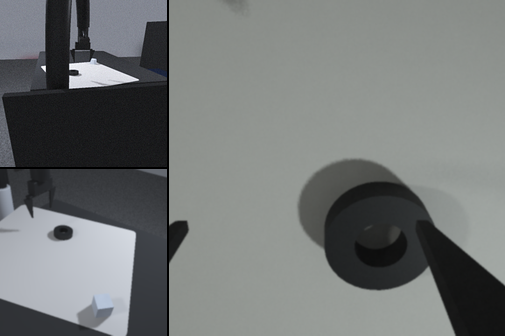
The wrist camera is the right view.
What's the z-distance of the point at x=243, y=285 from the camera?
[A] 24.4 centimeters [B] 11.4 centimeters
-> [A]
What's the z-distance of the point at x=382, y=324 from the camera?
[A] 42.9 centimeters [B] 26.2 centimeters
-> [B]
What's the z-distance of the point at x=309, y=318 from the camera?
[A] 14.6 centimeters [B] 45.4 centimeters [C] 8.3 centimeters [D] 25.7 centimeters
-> [D]
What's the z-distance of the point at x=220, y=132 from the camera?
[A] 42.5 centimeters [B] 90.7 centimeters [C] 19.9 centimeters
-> [C]
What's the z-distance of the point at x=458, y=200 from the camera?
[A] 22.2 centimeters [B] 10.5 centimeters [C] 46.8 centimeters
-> [A]
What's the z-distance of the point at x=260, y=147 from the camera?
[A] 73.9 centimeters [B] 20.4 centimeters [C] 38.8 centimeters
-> [B]
